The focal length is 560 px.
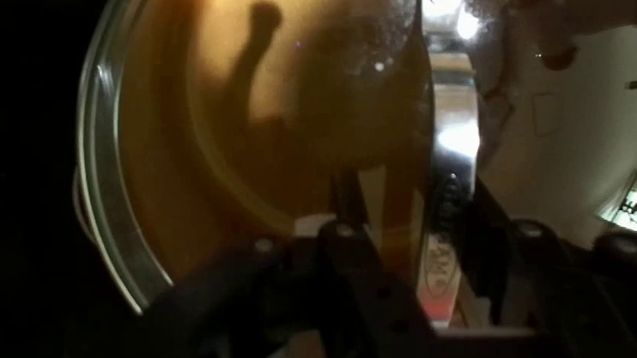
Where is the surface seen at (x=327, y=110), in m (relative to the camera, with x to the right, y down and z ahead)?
(0.005, -0.038, 0.304)

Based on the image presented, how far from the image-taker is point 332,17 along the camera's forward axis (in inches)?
11.38

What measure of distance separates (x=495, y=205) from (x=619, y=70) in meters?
0.130

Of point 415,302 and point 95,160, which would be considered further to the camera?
point 95,160

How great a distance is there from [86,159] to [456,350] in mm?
153

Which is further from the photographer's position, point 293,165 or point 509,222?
point 293,165

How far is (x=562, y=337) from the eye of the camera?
89 mm

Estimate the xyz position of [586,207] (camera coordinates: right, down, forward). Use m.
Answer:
(0.116, 0.012, 0.247)

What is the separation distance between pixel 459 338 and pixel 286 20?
22.5 centimetres

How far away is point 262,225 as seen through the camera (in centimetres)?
31.0

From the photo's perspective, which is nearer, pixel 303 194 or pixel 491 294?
pixel 491 294

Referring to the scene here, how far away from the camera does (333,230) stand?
12.7cm

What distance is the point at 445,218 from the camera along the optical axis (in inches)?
6.20

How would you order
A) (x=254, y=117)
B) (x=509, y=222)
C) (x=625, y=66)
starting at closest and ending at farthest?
1. (x=509, y=222)
2. (x=625, y=66)
3. (x=254, y=117)

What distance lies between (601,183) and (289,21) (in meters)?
0.167

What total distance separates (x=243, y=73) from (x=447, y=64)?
0.514ft

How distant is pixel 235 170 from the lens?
1.009 feet

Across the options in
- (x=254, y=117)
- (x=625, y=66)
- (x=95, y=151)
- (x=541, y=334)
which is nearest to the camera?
(x=541, y=334)

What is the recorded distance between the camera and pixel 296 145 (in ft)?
1.014

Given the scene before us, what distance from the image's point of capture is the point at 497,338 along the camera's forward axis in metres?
0.098

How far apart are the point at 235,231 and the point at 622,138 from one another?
189 millimetres

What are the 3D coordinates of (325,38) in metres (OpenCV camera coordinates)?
(0.004, -0.075, 0.293)

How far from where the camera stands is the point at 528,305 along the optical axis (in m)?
0.106
